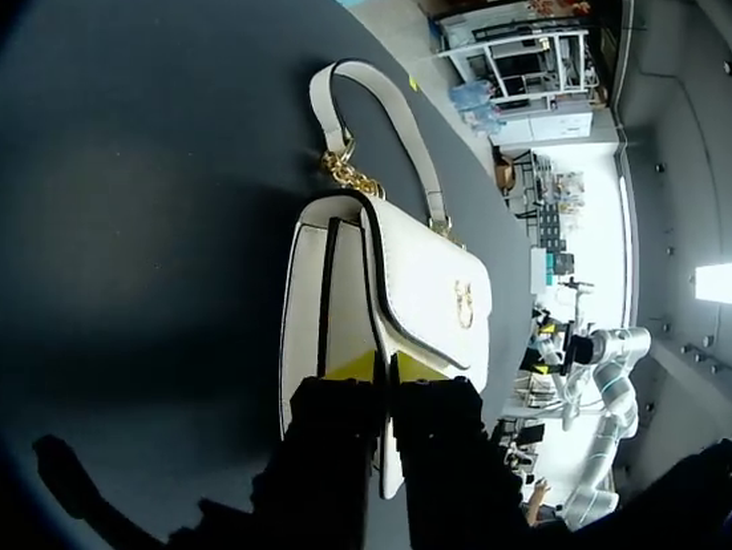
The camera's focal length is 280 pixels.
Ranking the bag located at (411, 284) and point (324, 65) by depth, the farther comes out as point (324, 65).
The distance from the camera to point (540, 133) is 3.78 meters.
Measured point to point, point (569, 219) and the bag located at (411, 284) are 5.58 meters apart.
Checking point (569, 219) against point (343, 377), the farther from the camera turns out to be point (569, 219).
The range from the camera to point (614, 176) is 3.49 meters.
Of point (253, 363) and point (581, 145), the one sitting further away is point (581, 145).
